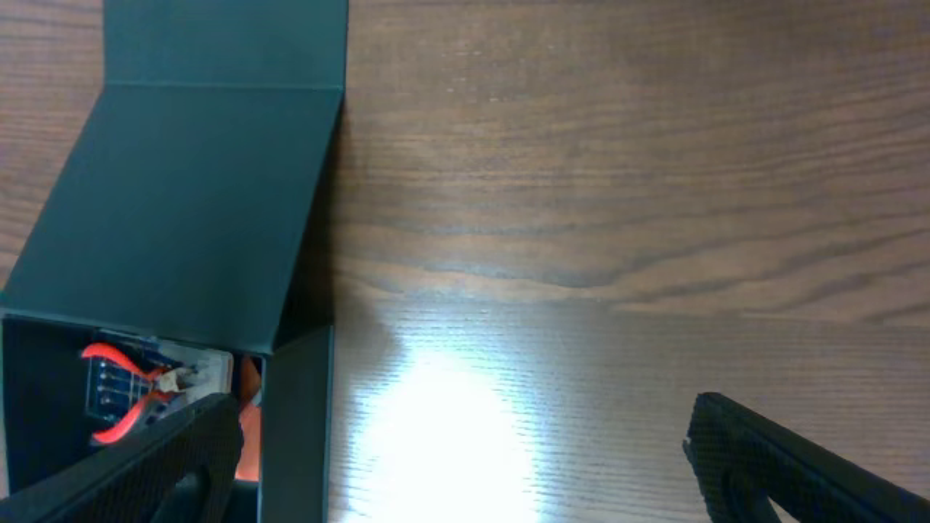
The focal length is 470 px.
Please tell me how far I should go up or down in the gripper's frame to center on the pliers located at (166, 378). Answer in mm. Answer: It's 154 millimetres down.
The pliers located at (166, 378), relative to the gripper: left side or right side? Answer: My answer: left.
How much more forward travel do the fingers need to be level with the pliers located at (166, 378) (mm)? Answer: The pliers located at (166, 378): 206 millimetres.
